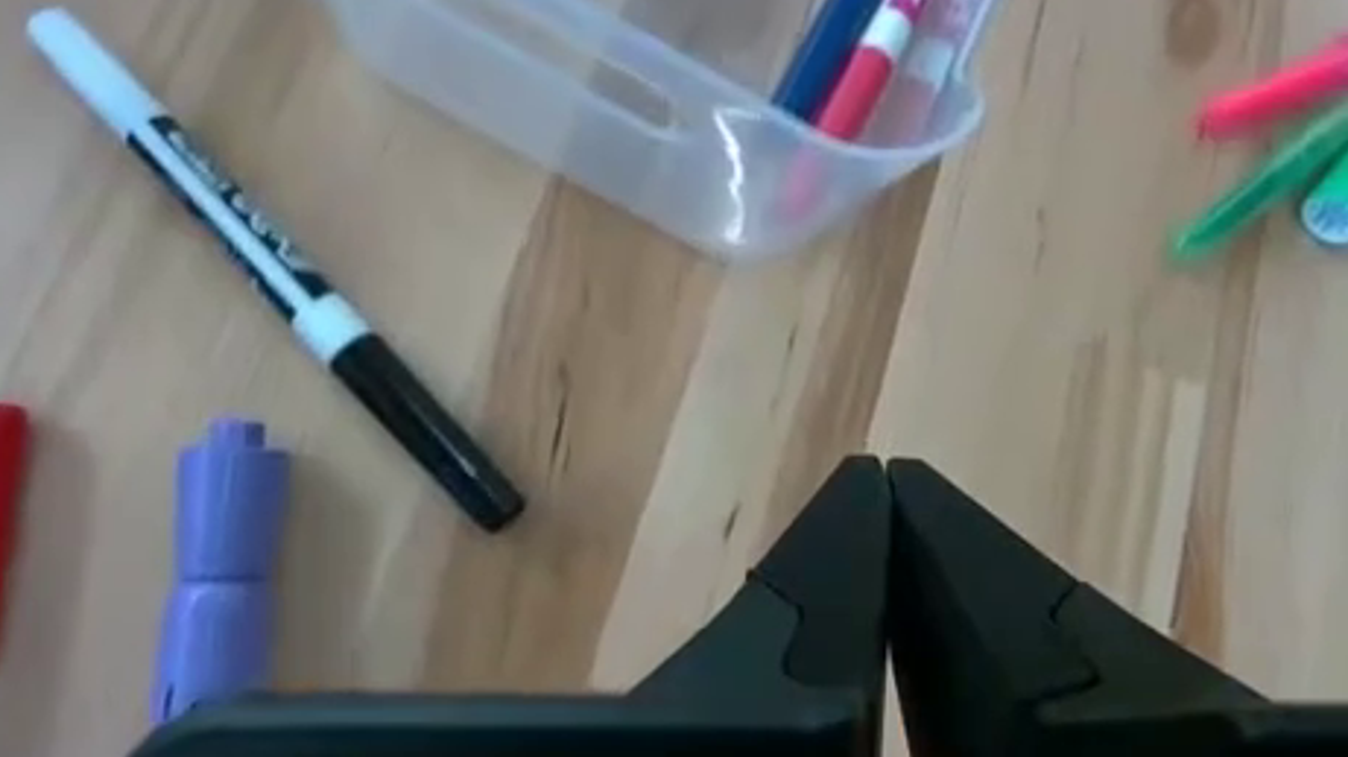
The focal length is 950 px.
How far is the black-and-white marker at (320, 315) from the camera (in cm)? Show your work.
Physical span ~ 13.9 cm
Endpoints: (33, 12), (514, 520)
Span in pixels = sqrt((514 - 33)**2 + (520 - 12)**2) = 700 px
Depth = focal length * physical span / span in pixels = 950 * 13.9 / 700 = 18.9 cm
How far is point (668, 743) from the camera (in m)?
0.034
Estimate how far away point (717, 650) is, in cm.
6.3
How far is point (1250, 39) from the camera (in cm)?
28.6
